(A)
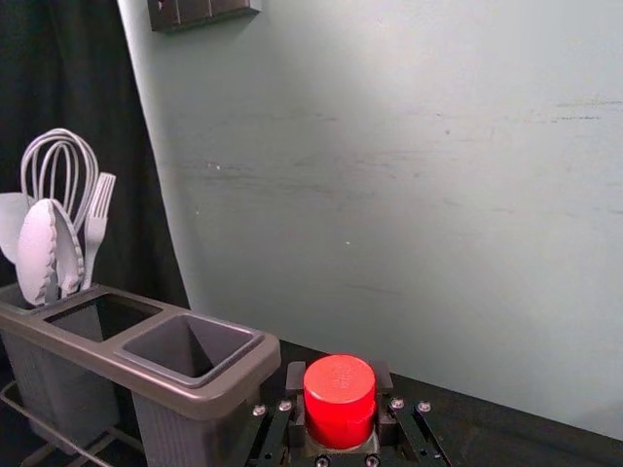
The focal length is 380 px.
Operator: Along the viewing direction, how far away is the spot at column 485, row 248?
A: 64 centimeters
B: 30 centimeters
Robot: A
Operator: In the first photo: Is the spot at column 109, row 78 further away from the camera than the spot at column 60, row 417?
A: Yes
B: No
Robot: A
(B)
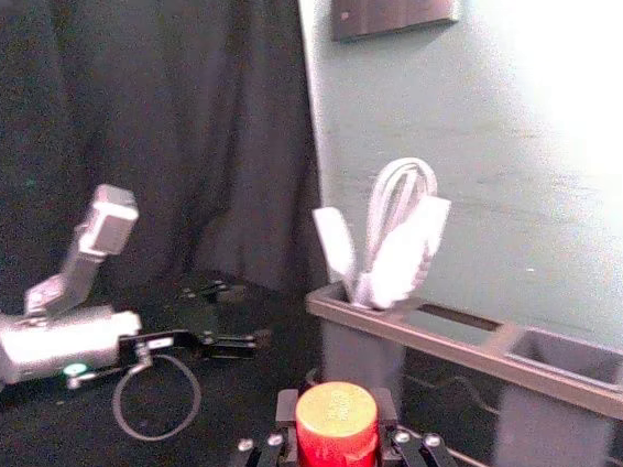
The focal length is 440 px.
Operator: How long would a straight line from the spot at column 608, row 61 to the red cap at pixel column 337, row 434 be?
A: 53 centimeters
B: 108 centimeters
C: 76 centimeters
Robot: C
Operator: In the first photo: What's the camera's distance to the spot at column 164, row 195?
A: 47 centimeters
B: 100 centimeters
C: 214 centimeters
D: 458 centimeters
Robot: B
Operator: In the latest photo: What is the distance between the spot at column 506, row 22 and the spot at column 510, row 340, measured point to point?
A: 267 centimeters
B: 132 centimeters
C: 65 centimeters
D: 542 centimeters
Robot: C
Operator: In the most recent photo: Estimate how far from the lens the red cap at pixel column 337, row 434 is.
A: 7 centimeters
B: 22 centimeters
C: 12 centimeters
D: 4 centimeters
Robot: C
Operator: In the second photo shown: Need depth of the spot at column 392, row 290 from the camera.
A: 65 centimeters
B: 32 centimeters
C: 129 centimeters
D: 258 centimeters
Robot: B
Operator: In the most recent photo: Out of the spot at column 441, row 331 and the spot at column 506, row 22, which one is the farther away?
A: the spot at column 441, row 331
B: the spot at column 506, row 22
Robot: B
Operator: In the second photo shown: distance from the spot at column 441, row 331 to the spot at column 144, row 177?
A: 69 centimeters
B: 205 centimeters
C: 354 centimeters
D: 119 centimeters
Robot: A
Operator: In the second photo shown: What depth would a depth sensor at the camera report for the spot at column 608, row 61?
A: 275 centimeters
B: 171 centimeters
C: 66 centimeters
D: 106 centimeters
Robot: C
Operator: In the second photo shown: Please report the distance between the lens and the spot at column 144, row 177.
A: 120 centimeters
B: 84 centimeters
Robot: B
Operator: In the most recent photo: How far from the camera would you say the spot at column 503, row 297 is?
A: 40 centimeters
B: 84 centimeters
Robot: B
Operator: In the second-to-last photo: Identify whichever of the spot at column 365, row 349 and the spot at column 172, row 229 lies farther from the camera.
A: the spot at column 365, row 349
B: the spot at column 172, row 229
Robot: B
